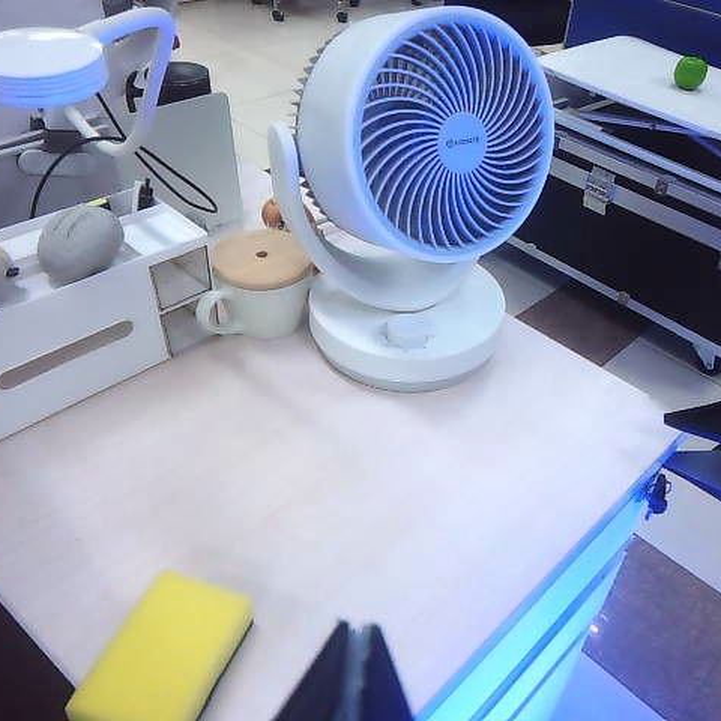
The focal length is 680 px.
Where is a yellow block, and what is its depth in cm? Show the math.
Pixel: (159, 667)
Opposite edges: (119, 631), (208, 693)
Span in pixels = sqrt((208 - 119)^2 + (693 - 631)^2) = 108 px
True span ≈ 7.1 cm
Distance = focal length * true span / span in pixels = 680 * 7.1 / 108 = 44.7 cm
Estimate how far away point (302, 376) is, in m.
0.681
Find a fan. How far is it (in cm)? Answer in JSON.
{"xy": [419, 143], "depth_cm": 53.2}
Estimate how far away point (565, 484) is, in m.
0.601
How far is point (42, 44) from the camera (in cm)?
34.7
